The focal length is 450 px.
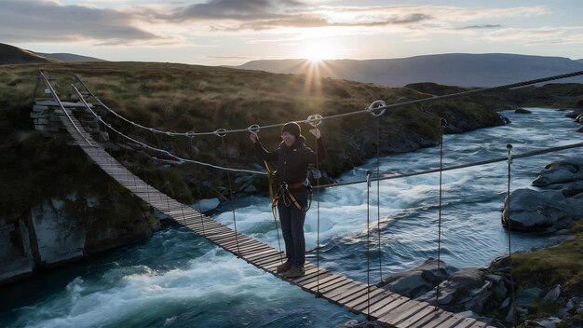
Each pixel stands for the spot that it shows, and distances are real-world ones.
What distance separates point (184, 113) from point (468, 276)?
18045 millimetres

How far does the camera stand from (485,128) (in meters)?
46.1

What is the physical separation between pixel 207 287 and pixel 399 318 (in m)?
7.95

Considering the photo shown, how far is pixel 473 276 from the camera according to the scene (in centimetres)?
1073

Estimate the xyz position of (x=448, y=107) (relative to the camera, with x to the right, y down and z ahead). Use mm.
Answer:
(16474, -5915, 47031)

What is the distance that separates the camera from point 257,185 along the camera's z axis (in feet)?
69.6

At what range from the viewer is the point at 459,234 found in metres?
15.7

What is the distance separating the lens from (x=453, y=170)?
25844 millimetres

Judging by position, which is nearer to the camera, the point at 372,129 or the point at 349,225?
the point at 349,225

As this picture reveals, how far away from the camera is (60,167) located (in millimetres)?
16031

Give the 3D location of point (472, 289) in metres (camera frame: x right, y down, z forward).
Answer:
(4.16, 2.88, 10.30)

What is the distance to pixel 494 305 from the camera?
10.0m

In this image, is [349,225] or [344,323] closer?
[344,323]

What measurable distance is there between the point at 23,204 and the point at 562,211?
58.6 feet

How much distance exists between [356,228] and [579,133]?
2978cm

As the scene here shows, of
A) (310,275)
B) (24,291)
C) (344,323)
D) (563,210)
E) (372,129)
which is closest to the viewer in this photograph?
(310,275)

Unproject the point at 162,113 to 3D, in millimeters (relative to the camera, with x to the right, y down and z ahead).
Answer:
(-6914, -2721, 24016)

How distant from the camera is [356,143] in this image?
92.6 ft

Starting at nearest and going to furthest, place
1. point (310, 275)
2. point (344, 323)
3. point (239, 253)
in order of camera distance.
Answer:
point (310, 275) < point (239, 253) < point (344, 323)

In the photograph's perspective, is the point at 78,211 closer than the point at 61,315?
No

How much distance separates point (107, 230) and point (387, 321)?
12.3 meters

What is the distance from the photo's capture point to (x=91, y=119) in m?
18.7

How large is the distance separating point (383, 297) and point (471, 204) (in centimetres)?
1430
